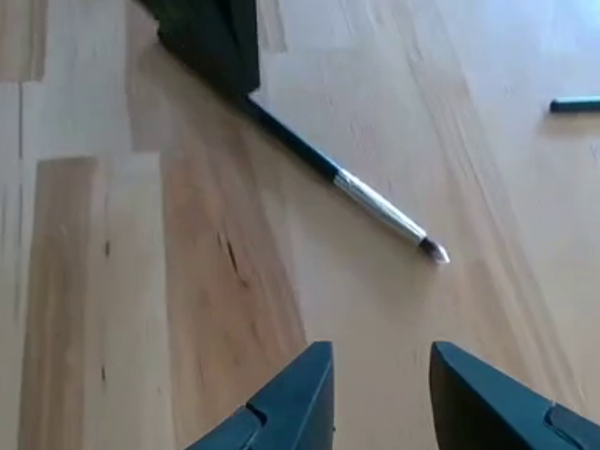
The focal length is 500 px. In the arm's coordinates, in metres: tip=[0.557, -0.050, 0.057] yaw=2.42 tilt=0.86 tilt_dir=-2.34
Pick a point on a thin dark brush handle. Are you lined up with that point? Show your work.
Thin dark brush handle: pixel (317, 160)
Going straight down, the gripper lands at: (365, 415)
Error right in the image: about -0.019 m
Error up in the image: about 0.094 m
Image right, in the arm's axes = (cos(yaw), sin(yaw)) = (cos(2.42), sin(2.42)) = (-0.751, 0.661)
Image up, in the arm's axes = (-sin(yaw), cos(yaw)) = (-0.661, -0.751)
Move = error right * image right + error up * image up = -0.019 * (-0.751, 0.661) + 0.094 * (-0.661, -0.751) = (-0.048, -0.083) m
Target = tip + move = (0.557, -0.050) + (-0.048, -0.083) = (0.509, -0.133) m
Length of the move = sqrt((-0.048)^2 + (-0.083)^2) = 0.096 m
Lined up (within 0.02 m)? 0.096 >= 0.02, so no
